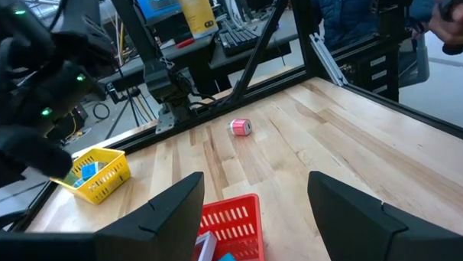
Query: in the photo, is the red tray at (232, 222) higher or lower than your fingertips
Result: lower
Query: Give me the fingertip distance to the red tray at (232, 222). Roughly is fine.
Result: 8 in
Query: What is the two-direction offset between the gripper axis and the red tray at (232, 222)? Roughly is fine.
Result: left: 1 in; down: 5 in
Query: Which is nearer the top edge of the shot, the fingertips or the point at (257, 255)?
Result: the fingertips
